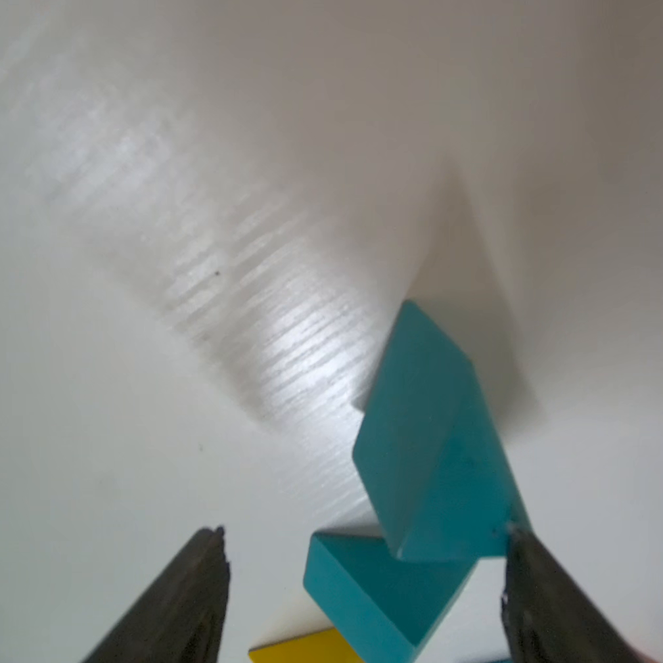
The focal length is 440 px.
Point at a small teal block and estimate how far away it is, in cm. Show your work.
Position in the image: (386, 602)
Edge pixels: (310, 545), (435, 628)
Size in pixels = √((435 - 310)² + (628 - 545)²) = 150 px
Actual size ≈ 4.2 cm
Distance from the camera = focal length · actual size / size in pixels = 440 · 4.2 / 150 = 12.3 cm
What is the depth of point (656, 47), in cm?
7.7
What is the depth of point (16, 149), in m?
0.079
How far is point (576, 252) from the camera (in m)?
0.096
